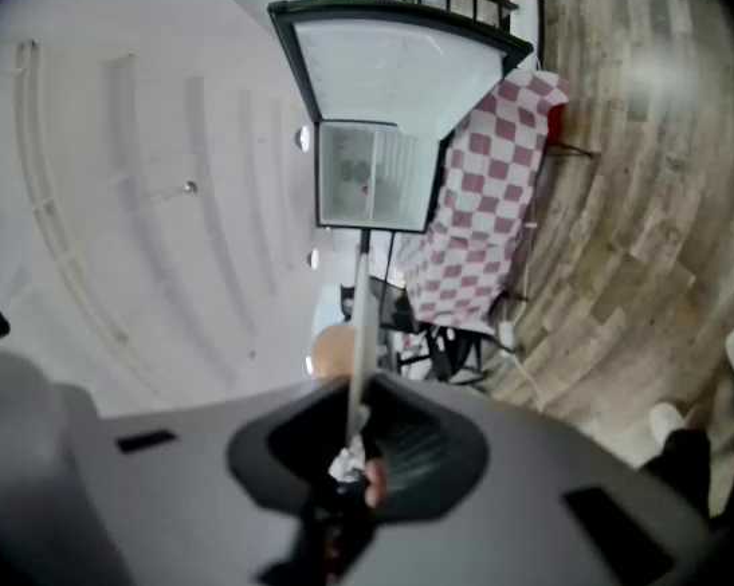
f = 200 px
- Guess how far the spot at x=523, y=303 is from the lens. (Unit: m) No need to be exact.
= 1.06
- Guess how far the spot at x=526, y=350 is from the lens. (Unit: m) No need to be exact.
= 1.04
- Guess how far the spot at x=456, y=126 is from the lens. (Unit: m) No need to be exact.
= 0.51
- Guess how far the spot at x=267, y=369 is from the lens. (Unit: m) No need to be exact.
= 3.73
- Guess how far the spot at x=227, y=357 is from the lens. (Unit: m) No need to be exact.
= 3.41
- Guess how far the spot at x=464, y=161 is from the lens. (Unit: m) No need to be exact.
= 0.52
